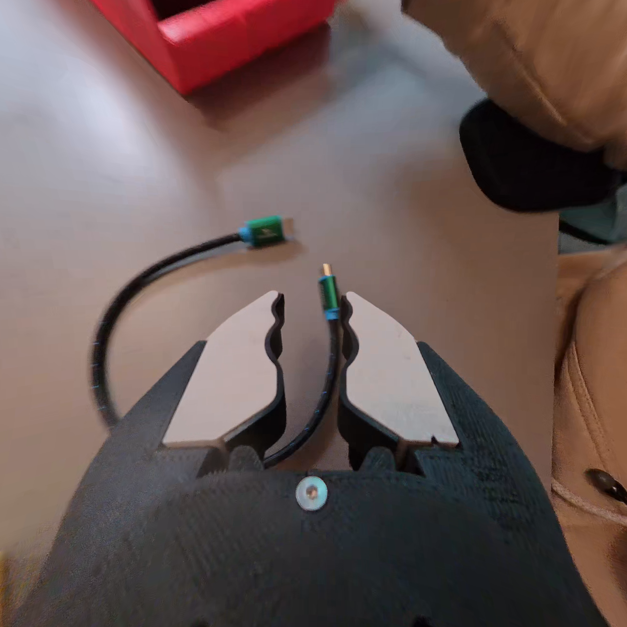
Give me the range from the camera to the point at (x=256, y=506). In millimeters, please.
48 mm
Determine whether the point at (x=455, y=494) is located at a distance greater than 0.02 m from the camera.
yes
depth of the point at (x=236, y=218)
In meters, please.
0.214 m
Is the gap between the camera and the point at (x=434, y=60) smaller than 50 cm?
yes
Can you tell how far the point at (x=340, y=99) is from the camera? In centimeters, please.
25.6 cm
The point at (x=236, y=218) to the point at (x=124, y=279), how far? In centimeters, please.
9.4 cm
